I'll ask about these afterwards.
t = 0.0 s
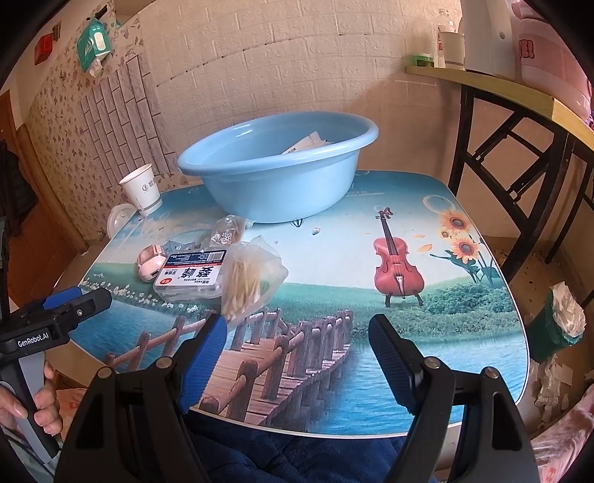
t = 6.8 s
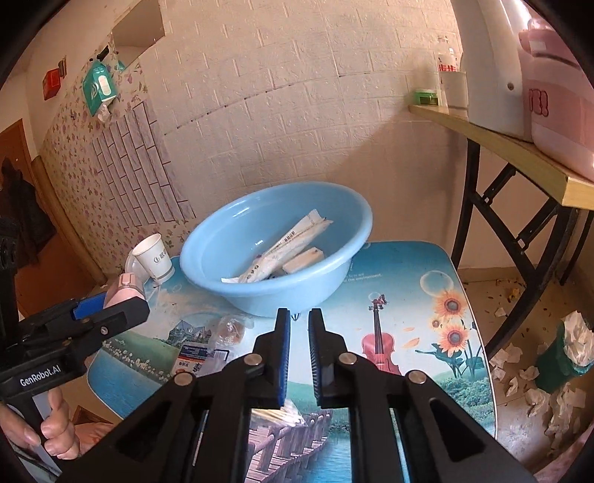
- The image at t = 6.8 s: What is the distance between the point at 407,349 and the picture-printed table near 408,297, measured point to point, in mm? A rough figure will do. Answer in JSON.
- {"result_mm": 75}
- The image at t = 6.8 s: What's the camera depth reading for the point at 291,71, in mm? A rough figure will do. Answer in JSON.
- {"result_mm": 507}
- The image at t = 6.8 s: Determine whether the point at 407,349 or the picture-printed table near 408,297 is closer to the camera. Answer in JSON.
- {"result": "point at 407,349"}
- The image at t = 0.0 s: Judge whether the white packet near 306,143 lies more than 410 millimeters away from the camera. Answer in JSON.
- {"result": false}
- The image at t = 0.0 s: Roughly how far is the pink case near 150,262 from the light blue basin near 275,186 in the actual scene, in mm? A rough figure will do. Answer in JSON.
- {"result_mm": 157}
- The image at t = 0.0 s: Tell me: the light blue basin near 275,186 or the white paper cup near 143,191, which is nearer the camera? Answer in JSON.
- {"result": "light blue basin"}
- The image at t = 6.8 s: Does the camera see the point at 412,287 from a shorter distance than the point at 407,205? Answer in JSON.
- {"result": true}
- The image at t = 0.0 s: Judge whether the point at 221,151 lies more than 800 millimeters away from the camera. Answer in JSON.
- {"result": false}
